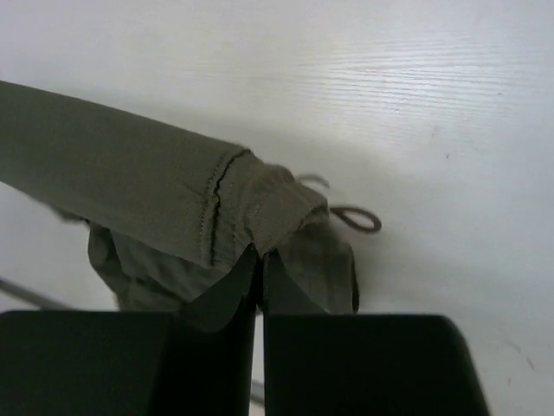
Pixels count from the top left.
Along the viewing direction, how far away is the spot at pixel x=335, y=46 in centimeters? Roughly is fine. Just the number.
33

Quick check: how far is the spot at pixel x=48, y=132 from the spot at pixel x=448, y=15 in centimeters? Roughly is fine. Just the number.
32

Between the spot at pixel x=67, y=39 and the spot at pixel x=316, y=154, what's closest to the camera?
spot at pixel x=316, y=154

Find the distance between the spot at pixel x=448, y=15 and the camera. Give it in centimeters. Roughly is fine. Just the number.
29

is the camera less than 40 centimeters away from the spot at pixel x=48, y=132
Yep

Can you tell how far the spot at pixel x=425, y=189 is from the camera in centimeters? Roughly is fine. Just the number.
32

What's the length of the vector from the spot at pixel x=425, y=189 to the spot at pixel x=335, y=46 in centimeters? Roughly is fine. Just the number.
16

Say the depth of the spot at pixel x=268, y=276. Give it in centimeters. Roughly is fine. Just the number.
10

